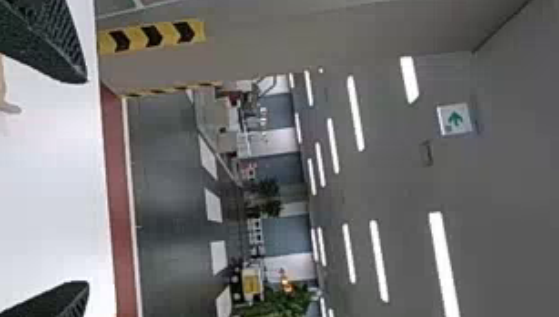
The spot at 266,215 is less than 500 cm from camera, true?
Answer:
No.
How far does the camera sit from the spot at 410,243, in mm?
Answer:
The spot at 410,243 sits about 4958 mm away.
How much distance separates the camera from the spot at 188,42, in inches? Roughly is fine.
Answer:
That's 92 in.
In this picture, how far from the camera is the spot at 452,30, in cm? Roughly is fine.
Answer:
The spot at 452,30 sits about 273 cm away.
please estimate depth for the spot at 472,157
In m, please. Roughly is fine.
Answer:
Somewhere near 3.30 m.
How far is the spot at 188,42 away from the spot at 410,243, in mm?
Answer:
roughly 3803 mm
